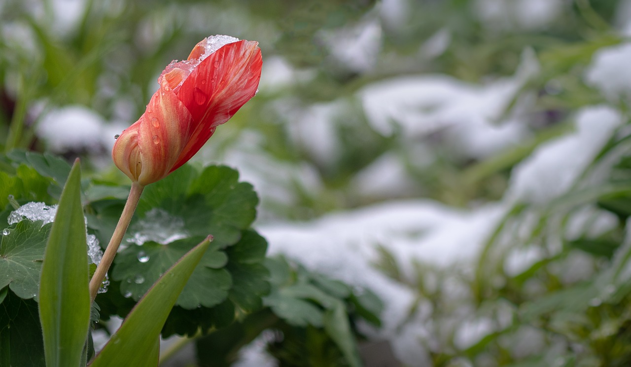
Prompt: Now find how far the long pointed leaf seen at 150,317 is from the tulip petal seen at 219,91. [mm]
Response: 74

